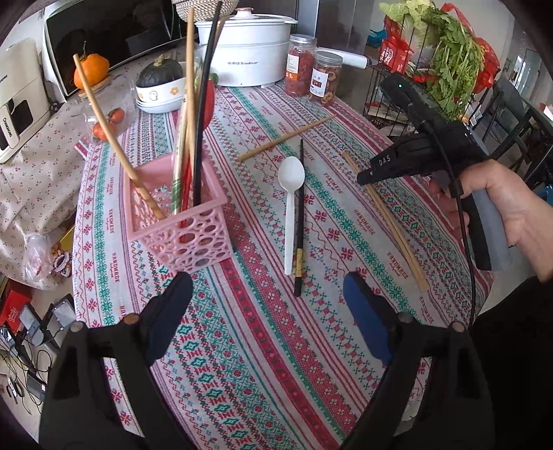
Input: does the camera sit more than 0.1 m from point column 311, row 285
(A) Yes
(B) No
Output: (A) Yes
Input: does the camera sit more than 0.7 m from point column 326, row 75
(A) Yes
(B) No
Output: (B) No
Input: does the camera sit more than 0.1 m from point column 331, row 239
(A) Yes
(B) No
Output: (A) Yes
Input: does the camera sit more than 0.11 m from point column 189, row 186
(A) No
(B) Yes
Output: (B) Yes
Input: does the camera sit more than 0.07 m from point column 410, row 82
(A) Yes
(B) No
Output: (A) Yes
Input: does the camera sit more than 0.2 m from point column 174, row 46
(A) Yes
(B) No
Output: (A) Yes
